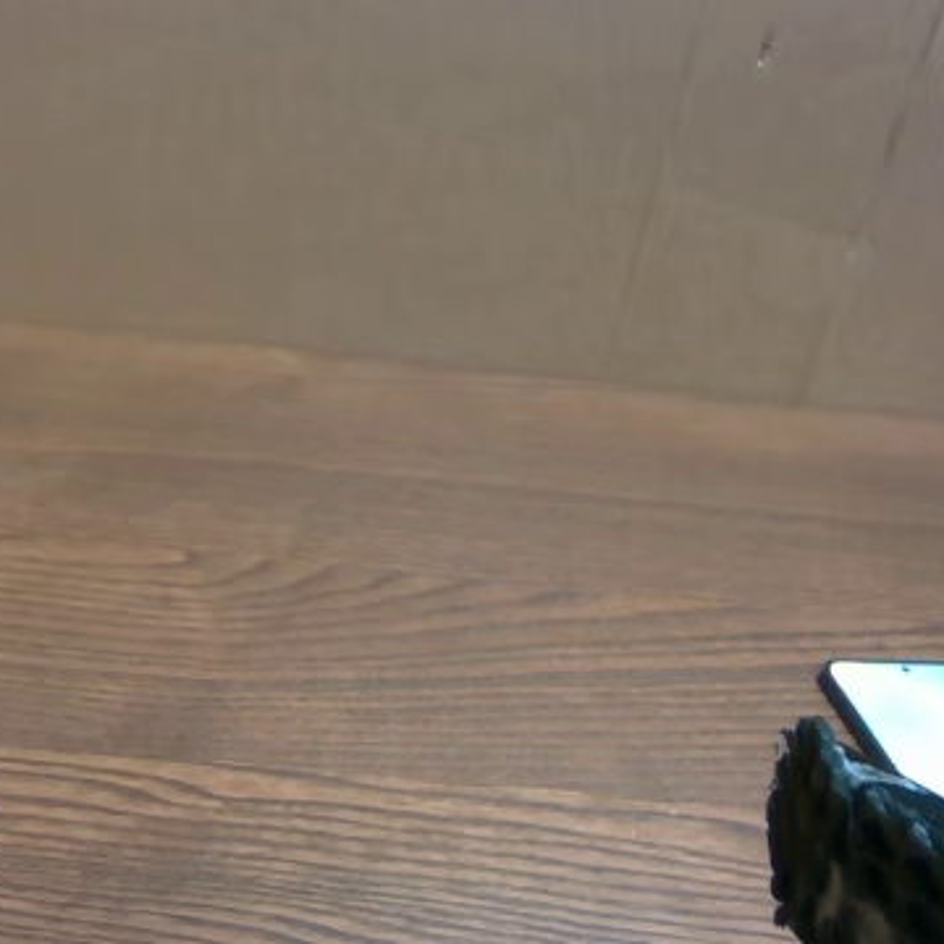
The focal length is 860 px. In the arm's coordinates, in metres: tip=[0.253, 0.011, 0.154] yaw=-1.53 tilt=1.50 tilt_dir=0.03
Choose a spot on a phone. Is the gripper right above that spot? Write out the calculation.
Phone: pixel (937, 722)
Where the gripper would land: below the picture
Error right in the picture ≈ 0.246 m
Error up in the picture ≈ 0.179 m
Picture right, in the arm's axes = (cos(yaw), sin(yaw)) = (cos(-1.53), sin(-1.53)) = (0.041, -0.999)
Picture up, in the arm's axes = (-sin(yaw), cos(yaw)) = (0.999, 0.041)
Move = error right · picture right + error up · picture up = 0.246 · (0.041, -0.999) + 0.179 · (0.999, 0.041) = (0.189, -0.238) m
Goal = tip + move = (0.253, 0.011) + (0.189, -0.238) = (0.442, -0.227) m
Length of the move = √(0.189² + (-0.238)²) = 0.304 m
Lined up (within 0.02 m)? 0.304 ≥ 0.02, so no
